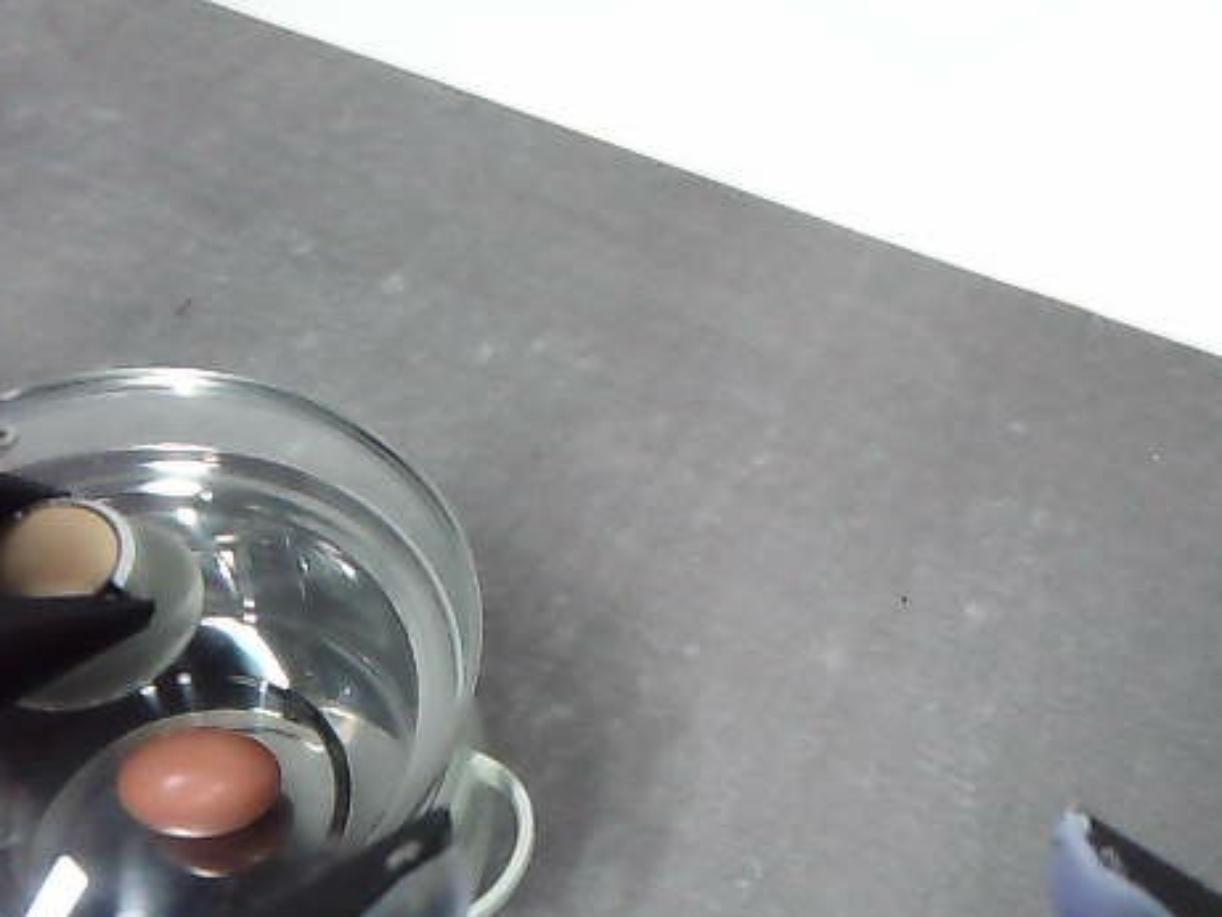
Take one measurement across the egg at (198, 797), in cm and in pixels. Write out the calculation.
True span ≈ 3.9 cm
Opposite edges: (198, 730), (198, 836)
Span in pixels = 836 - 730 = 106 px
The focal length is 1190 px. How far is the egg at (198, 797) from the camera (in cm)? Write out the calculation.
Distance from the camera = focal length × true span / span in pixels = 1190 × 3.9 / 106 = 43.8 cm
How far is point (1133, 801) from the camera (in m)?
0.59
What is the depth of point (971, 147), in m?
0.75
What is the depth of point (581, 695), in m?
0.59
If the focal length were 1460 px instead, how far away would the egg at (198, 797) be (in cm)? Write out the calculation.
Distance from the camera = focal length × true span / span in pixels = 1460 × 3.9 / 106 = 53.7 cm
